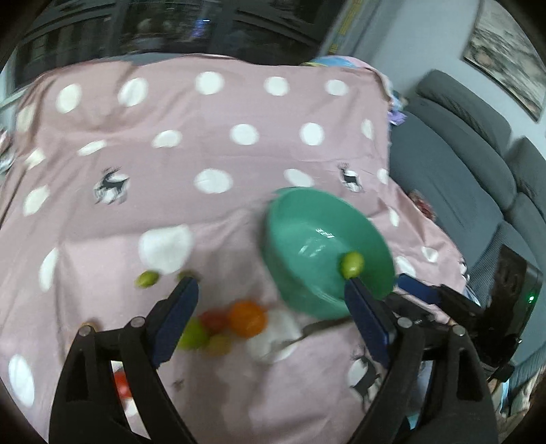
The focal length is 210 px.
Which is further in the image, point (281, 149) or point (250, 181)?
point (281, 149)

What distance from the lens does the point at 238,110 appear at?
502 mm

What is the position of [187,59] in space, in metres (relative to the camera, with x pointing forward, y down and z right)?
(0.387, -0.426, -0.224)

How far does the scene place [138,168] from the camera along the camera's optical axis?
341mm

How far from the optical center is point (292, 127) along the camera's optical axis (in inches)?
22.10

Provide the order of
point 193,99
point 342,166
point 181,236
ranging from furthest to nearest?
point 342,166 > point 193,99 > point 181,236

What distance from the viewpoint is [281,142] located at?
0.551m

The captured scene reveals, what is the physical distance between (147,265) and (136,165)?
23.4 centimetres

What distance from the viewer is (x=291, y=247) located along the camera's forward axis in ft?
1.114

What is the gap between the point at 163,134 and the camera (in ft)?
1.402

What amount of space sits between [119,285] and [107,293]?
21 millimetres

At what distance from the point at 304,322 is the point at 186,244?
0.600 ft

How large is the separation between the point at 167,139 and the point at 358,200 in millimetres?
525

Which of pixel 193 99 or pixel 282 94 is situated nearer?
pixel 193 99

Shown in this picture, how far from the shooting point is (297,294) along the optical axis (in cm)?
22.1

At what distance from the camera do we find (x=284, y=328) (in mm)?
221

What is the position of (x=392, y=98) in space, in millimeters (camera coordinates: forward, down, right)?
(548, -437, 415)

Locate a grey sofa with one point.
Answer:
(460, 160)
